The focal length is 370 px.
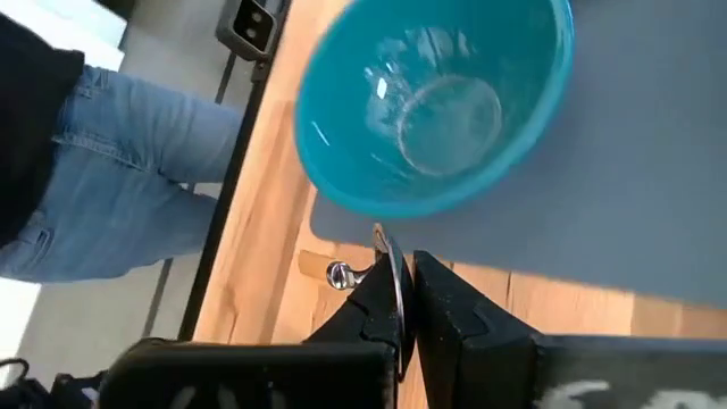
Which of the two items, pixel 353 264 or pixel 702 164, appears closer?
pixel 702 164

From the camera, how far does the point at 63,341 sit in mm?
1932

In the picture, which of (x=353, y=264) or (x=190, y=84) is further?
(x=190, y=84)

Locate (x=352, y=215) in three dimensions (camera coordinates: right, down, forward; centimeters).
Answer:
(-1.2, 0.7, 26.9)

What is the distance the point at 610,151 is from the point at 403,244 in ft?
0.415

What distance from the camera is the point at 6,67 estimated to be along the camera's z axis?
538mm

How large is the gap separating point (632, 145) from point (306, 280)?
0.723 feet

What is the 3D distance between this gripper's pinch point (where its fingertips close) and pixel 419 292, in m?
0.024

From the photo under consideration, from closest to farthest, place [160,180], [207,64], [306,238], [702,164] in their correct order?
[702,164] < [306,238] < [160,180] < [207,64]

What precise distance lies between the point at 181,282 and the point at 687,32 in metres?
1.716

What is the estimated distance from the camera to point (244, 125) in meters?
0.371

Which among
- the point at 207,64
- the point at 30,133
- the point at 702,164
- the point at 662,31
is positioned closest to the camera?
the point at 702,164

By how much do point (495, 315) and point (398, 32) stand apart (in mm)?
212

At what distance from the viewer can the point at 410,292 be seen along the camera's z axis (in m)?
0.089

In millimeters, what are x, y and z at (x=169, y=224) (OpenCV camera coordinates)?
(-417, 39, 765)

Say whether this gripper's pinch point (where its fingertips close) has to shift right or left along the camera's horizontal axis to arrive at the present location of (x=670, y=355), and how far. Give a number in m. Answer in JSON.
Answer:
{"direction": "right", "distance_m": 0.018}

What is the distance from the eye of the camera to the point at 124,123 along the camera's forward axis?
2.191 ft

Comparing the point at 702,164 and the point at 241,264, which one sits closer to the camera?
the point at 702,164

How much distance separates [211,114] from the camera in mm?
783

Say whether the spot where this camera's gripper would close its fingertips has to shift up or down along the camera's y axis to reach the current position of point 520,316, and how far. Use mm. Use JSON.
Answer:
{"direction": "down", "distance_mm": 40}

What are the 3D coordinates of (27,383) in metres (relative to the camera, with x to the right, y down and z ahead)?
(-0.417, 0.216, 0.446)

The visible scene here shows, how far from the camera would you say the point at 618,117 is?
0.191 metres

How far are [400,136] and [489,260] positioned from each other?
0.103 m

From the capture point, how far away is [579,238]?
18.6cm

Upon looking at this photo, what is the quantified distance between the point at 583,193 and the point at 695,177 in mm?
45

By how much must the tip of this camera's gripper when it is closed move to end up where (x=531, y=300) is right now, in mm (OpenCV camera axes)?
(74, 31, 84)

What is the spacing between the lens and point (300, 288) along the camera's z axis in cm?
27.8
